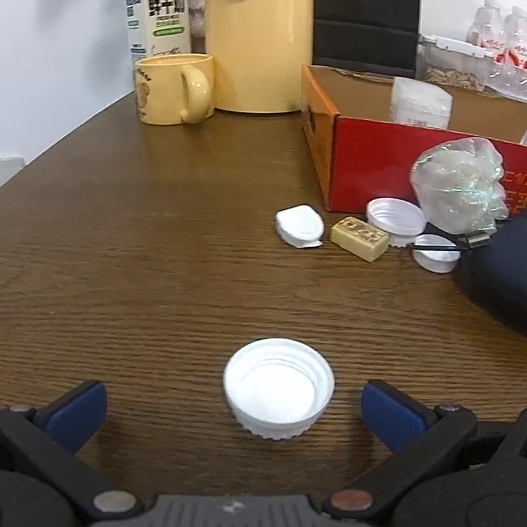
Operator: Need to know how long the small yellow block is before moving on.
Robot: 35 mm
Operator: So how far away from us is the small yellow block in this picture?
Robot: 233 mm
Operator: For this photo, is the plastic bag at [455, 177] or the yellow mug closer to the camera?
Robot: the plastic bag
